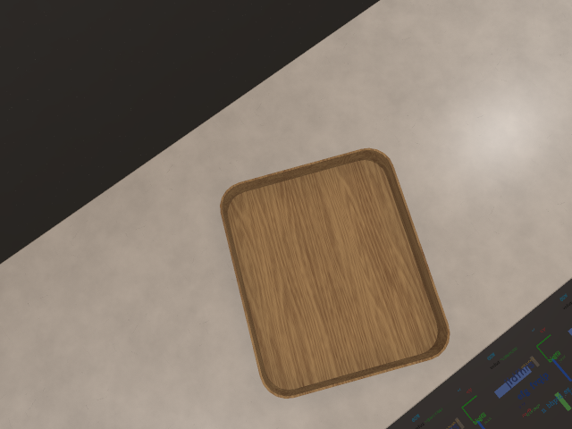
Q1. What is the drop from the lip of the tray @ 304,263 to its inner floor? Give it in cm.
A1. 5

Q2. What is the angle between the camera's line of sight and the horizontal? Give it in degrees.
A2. 77

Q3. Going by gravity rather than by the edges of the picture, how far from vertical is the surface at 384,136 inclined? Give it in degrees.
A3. 90

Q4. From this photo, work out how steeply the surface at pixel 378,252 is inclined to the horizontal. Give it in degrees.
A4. 0

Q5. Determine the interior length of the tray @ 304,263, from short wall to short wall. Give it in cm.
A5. 32

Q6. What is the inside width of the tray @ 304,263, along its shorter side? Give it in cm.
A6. 27

